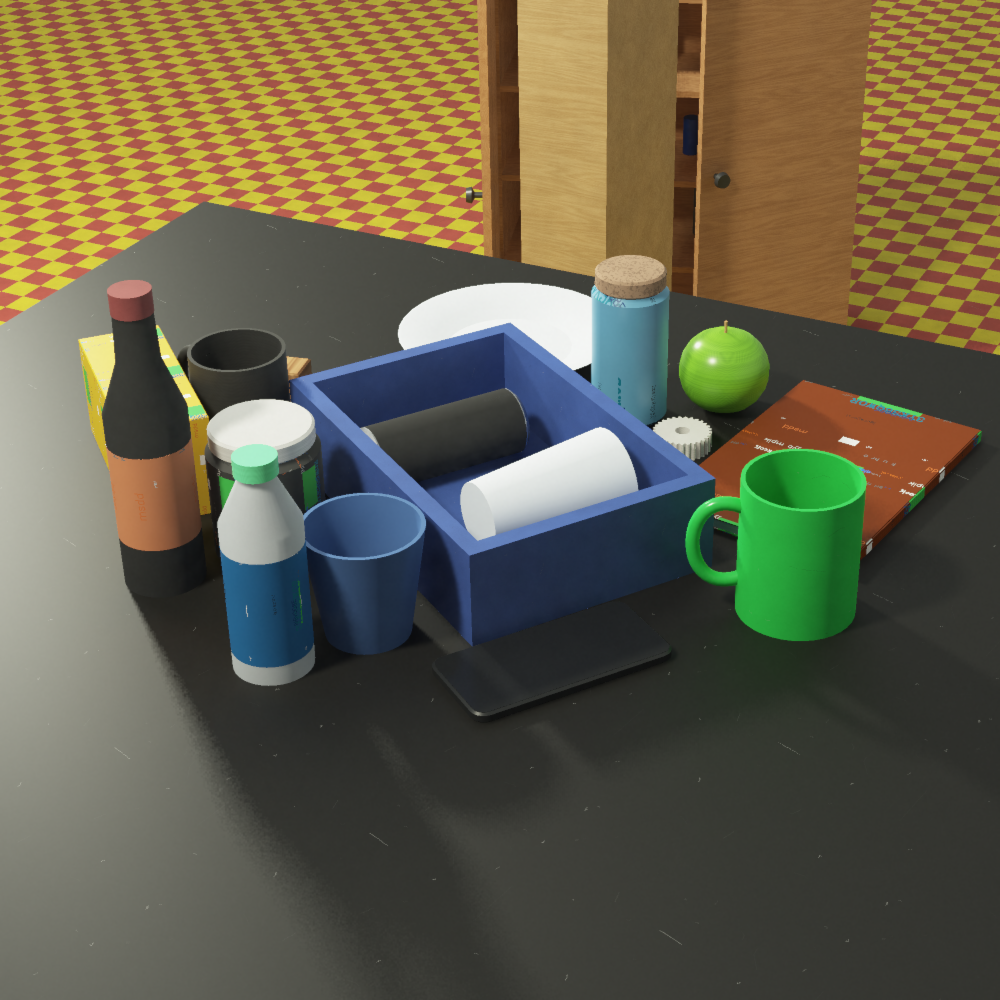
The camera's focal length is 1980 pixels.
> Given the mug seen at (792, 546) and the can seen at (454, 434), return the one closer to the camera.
That would be the mug.
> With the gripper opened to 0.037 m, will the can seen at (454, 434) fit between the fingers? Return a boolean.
False
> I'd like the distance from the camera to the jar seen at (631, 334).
Approximately 1.59 m.
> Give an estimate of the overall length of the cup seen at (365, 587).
About 0.11 m, I think.
